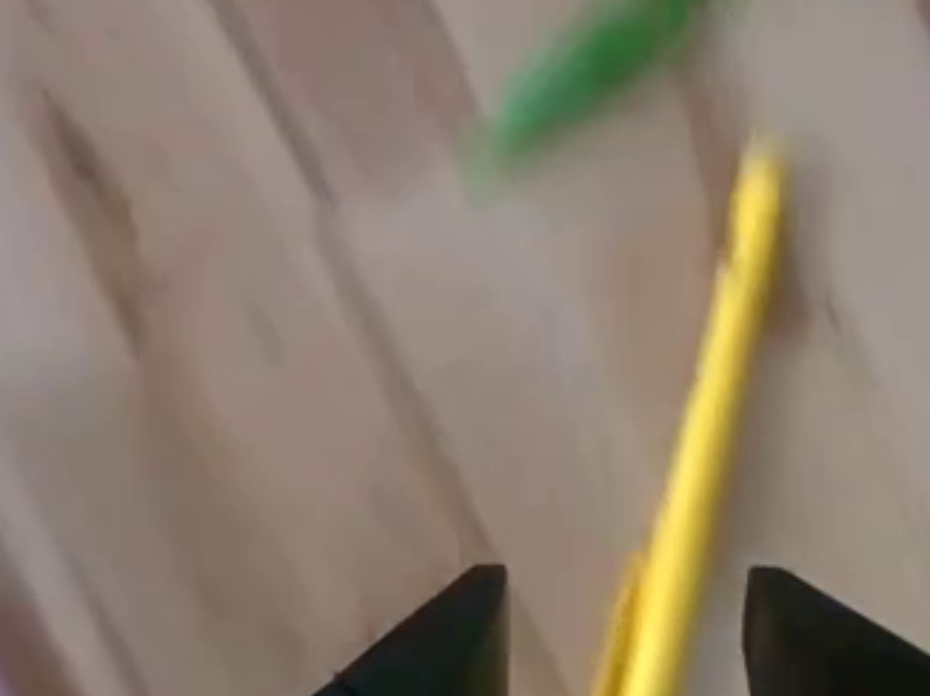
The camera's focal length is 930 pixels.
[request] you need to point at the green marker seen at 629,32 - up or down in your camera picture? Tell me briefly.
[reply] Move up in the image.
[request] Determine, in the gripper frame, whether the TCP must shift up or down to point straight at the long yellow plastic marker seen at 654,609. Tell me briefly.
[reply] It's down.
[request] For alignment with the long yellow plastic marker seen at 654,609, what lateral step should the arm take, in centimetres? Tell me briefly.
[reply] It comes to 0.9 cm to the right.
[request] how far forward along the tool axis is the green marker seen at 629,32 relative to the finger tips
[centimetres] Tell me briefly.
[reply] 10.1 cm along the approach axis.
